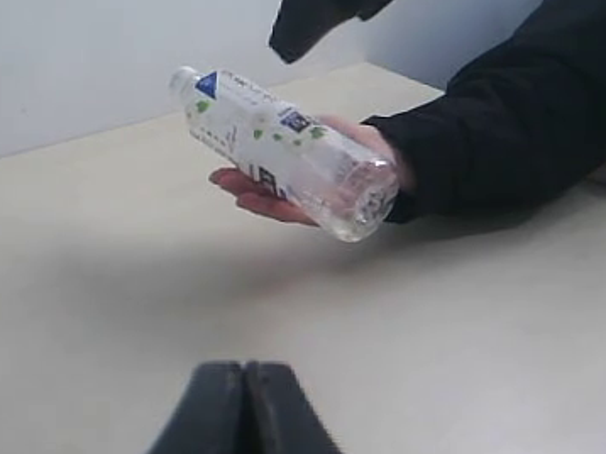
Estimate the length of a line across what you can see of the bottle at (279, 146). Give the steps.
Real span ≈ 5.6 cm
Endpoints: (257, 182), (301, 112)
Apparent span = √((301 - 257)² + (182 - 112)²) = 83 px
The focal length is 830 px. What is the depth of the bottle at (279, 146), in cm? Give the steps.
Distance from the camera = focal length · real span / apparent span = 830 · 5.6 / 83 = 56.0 cm
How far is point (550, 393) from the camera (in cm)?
54.6
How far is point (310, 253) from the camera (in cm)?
67.8
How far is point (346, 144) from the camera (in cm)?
52.8
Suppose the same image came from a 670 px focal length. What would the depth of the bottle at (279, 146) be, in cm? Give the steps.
Distance from the camera = focal length · real span / apparent span = 670 · 5.6 / 83 = 45.2 cm
